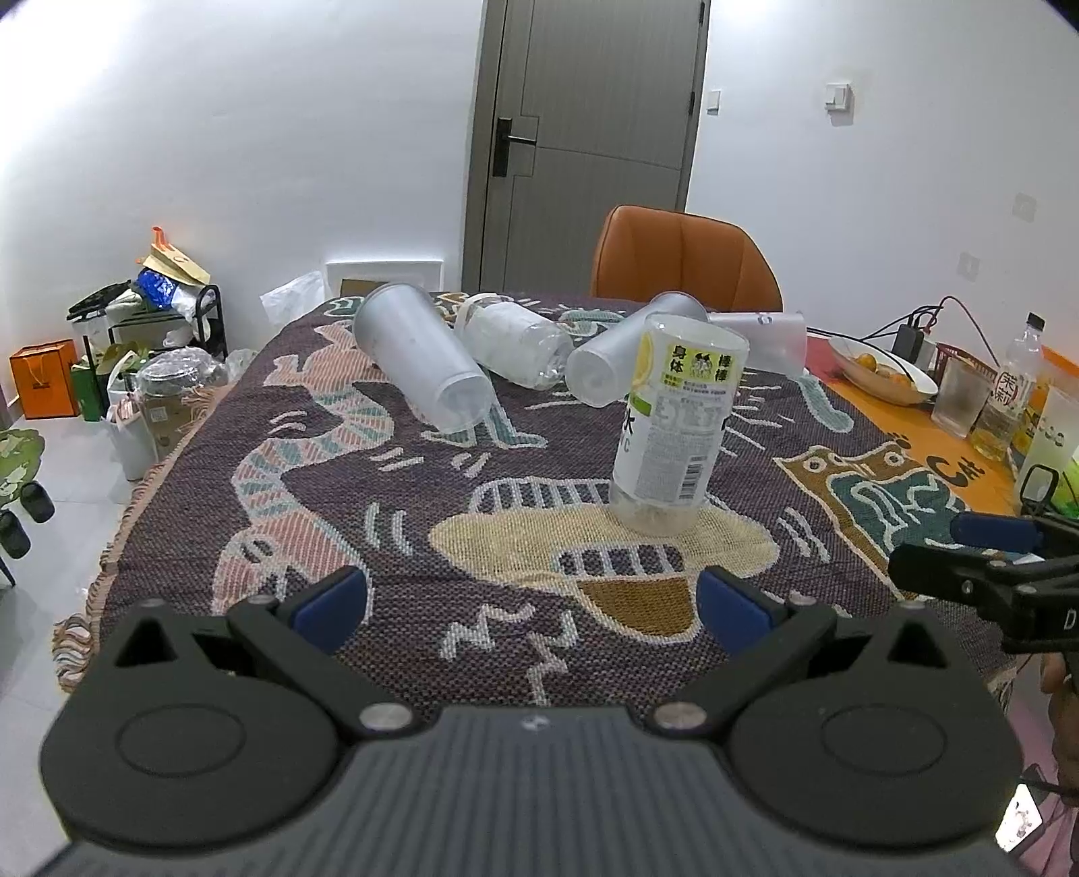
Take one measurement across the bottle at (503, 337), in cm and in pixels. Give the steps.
Actual size ≈ 11.2 cm
Endpoints: (457, 314), (565, 368)
Size in the image = √((565 − 457)² + (368 − 314)²) = 121 px
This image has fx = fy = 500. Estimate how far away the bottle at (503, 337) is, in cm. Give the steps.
Distance from the camera = focal length × actual size ÷ size in the image = 500 × 11.2 ÷ 121 = 46.3 cm
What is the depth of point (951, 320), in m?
0.737
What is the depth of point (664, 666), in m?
0.223
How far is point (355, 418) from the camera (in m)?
0.377
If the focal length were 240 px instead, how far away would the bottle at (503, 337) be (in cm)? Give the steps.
Distance from the camera = focal length × actual size ÷ size in the image = 240 × 11.2 ÷ 121 = 22.2 cm
